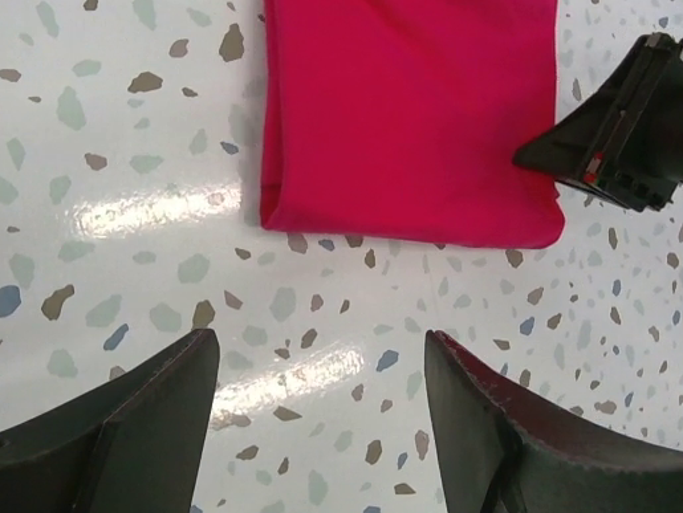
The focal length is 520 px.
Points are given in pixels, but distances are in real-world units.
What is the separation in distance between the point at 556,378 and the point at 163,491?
39.1cm

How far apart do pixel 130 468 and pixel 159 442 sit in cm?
1.4

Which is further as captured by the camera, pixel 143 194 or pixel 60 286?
pixel 143 194

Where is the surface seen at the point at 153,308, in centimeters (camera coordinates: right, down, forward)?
(-10.2, 2.8, 28.2)

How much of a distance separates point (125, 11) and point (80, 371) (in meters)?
0.195

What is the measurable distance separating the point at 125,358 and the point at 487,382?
22.6 centimetres

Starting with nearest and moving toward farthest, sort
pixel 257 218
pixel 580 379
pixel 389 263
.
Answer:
pixel 257 218 < pixel 389 263 < pixel 580 379

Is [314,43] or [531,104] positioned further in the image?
[531,104]

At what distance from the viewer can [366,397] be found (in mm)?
341

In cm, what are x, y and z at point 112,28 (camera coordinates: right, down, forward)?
(-12.4, -12.3, 27.8)

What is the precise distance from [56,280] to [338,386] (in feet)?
0.573

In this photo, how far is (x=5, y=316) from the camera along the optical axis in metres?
0.250

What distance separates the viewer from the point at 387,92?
346 mm

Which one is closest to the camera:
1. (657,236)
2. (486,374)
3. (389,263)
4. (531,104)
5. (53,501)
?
(53,501)

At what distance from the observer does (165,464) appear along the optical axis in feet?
0.344

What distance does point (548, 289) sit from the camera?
427 millimetres

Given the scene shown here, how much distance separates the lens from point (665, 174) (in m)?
0.307

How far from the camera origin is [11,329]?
251 mm

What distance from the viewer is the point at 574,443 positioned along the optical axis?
7.1 cm

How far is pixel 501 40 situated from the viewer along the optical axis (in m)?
0.394

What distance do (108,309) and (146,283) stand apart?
0.023 metres

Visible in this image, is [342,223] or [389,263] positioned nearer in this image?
[342,223]

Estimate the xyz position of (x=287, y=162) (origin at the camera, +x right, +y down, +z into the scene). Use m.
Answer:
(-0.032, -0.055, 0.302)
